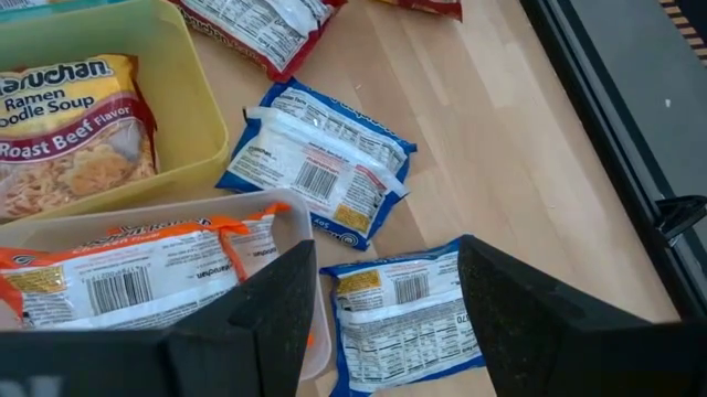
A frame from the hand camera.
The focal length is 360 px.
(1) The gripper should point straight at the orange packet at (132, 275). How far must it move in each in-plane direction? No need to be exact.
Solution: 134mm to the left and 55mm down should do it.
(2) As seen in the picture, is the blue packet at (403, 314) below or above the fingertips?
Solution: In the picture, the blue packet at (403, 314) is below the fingertips.
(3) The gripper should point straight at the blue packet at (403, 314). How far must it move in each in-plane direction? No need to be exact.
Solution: 30mm to the right and 131mm down should do it.
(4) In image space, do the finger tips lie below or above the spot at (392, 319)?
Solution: The finger tips appear above the spot at (392, 319) in the shot.
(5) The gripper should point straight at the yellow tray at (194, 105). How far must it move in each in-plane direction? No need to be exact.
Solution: 136mm to the left and 25mm up should do it.
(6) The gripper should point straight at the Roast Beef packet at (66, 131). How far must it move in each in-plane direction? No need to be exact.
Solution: 209mm to the left and 12mm up should do it.
